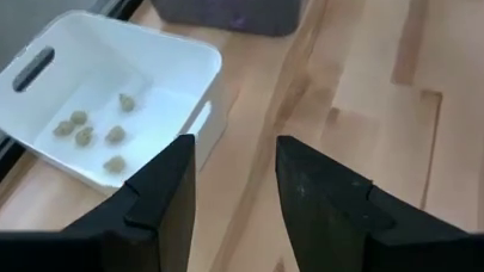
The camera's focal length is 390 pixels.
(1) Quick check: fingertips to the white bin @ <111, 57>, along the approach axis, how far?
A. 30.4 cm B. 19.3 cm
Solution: A.
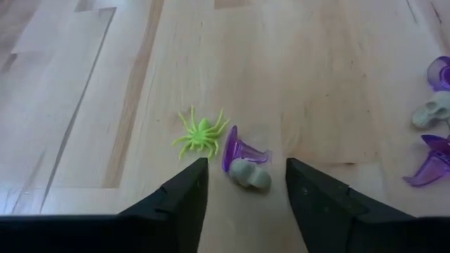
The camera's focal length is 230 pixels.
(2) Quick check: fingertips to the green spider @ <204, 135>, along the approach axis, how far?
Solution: 1.9 cm
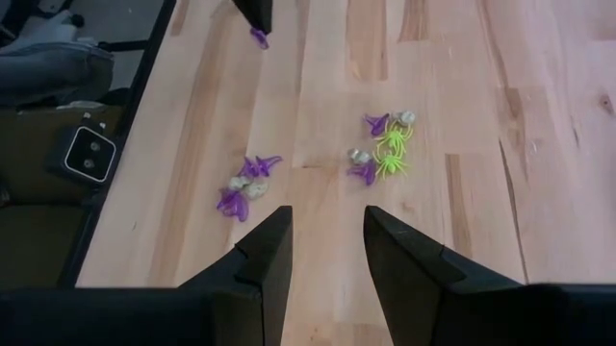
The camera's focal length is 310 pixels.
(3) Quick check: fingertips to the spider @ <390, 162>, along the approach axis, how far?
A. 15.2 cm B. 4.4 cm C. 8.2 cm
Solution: A.
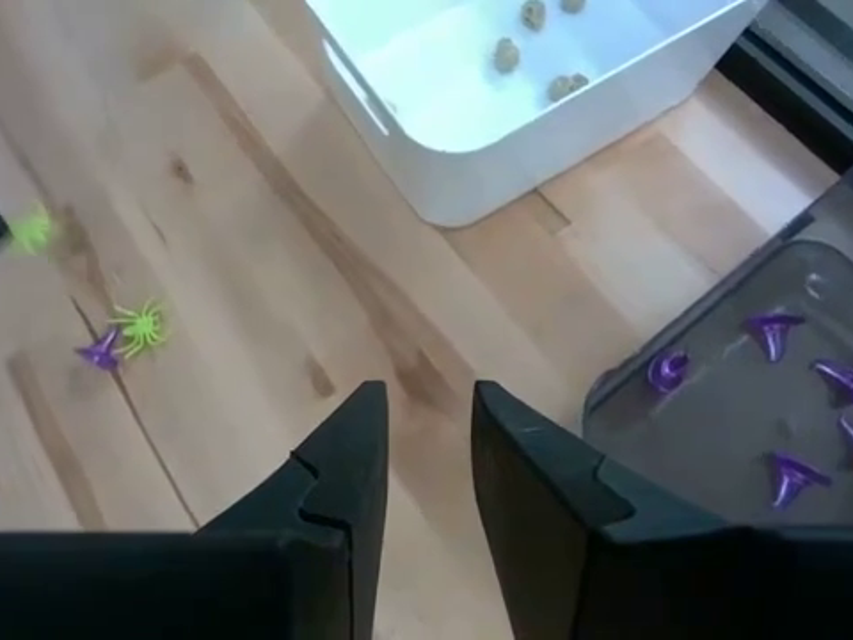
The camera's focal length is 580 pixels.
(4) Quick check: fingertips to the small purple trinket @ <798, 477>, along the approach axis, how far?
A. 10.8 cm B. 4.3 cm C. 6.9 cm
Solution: A.
